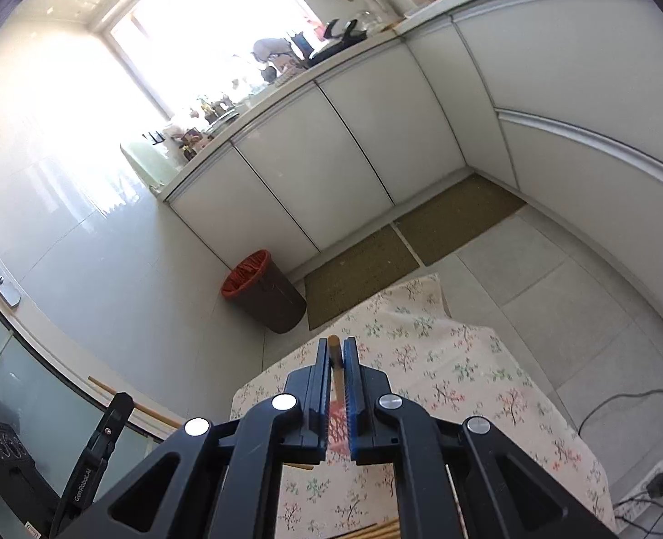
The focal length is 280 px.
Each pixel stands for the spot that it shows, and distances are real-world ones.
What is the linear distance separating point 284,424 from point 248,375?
1.041 meters

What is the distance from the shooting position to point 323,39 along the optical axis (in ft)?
3.871

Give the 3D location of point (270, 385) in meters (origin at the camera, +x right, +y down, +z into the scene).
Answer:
(-0.144, 0.269, 0.606)

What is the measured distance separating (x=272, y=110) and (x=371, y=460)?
1116 mm

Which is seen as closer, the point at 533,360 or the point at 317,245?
the point at 533,360

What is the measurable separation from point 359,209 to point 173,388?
1000 mm

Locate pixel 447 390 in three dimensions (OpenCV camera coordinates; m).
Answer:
(0.179, 0.186, 0.380)

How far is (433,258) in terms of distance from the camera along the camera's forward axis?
0.983 m

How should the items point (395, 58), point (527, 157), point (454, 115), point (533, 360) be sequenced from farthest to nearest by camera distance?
1. point (454, 115)
2. point (395, 58)
3. point (527, 157)
4. point (533, 360)

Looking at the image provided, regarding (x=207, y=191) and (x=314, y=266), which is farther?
(x=314, y=266)

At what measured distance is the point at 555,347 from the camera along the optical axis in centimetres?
50.6

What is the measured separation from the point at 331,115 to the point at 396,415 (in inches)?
43.46

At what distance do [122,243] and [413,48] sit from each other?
4.141 ft

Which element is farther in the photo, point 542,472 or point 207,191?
point 207,191

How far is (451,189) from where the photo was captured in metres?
1.211

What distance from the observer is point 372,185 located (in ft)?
3.793

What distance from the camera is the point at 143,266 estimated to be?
2.602ft

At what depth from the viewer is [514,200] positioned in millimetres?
916

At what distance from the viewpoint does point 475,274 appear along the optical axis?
0.818 m

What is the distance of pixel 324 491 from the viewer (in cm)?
35.5

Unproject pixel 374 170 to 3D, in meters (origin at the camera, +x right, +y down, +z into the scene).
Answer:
(0.177, -0.416, 1.116)

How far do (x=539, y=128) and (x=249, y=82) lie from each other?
1496 millimetres

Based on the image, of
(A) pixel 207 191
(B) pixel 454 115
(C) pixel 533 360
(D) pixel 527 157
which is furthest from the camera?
(A) pixel 207 191
